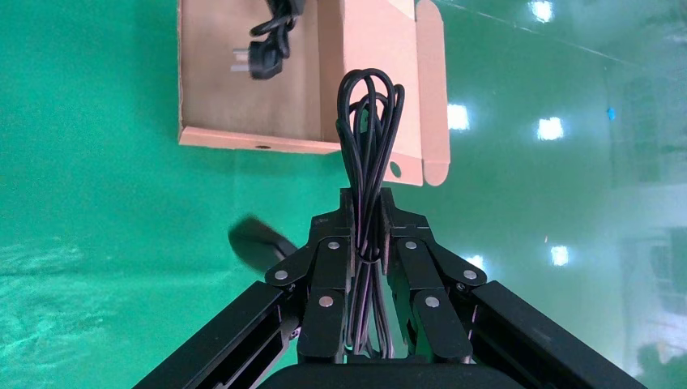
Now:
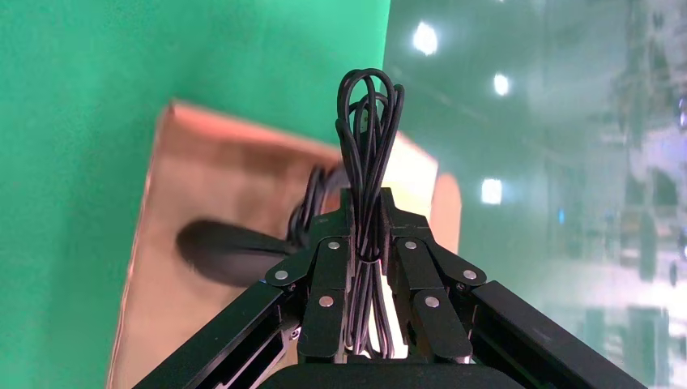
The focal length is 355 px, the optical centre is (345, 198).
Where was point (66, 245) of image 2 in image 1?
[148, 17]
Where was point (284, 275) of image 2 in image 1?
on the gripper
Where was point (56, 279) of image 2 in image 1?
[146, 38]
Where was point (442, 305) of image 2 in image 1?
on the gripper
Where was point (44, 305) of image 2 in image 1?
[142, 54]
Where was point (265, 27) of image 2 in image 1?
out of view
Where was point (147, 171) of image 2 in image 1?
out of view
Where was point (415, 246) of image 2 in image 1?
on the gripper
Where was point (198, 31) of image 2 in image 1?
out of view
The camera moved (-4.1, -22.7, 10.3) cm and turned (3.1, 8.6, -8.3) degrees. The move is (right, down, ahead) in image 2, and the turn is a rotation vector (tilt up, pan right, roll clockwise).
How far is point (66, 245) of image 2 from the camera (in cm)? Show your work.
Same point in image 1: (148, 17)
Lens distortion: small
Without the rotation = (148, 17) rotated by (-3.1, -8.6, 8.3) degrees = (109, -7)
Parallax in y = -7 - 245 = -252 px
Pixels from centre = -7 - 198 = -205 px
Depth = (focal length * move down - pixels from centre * move ahead) / parallax = (355 * (-22.7) - (-205) * 10.3) / (-252) = (-8058.5 - (-2111.5)) / (-252) = -5947 / (-252) = 23.6 cm
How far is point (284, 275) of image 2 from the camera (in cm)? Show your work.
Same point in image 1: it moves with the camera, so can't triangulate
Depth by eye ≈ 10.4 cm
